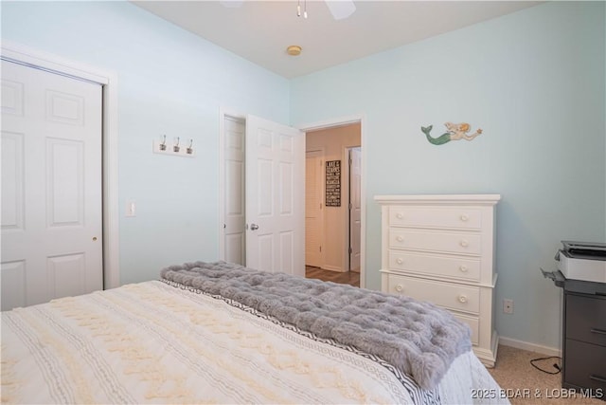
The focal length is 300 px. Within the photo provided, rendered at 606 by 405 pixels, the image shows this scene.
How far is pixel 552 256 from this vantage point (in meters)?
2.28

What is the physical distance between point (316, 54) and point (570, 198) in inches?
98.1

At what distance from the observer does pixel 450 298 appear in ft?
7.47

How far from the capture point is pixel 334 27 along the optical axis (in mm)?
2611

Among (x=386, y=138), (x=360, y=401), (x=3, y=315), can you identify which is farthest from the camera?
(x=386, y=138)

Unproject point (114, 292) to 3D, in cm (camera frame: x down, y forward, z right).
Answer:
(45, 150, -94)

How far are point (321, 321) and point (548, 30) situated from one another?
2747 millimetres

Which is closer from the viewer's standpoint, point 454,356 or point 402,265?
point 454,356

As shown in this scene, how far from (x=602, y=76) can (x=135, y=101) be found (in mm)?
3364

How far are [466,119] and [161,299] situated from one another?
8.73ft

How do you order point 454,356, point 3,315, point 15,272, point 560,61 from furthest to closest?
point 560,61, point 15,272, point 3,315, point 454,356

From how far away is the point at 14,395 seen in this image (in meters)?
0.70

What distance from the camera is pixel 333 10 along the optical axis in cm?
190

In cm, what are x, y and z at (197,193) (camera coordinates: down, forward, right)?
(-8, 275, -96)

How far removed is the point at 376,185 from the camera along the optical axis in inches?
123

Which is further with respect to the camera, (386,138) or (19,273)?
(386,138)

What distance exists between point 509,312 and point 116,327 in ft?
8.98

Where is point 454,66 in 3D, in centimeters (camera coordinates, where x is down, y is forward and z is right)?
(-119, 267, 134)

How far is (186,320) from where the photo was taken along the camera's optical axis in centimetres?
115

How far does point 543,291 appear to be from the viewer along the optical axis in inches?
91.0

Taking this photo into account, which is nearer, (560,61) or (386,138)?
(560,61)

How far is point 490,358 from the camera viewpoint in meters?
2.12

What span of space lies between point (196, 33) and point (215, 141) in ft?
3.14
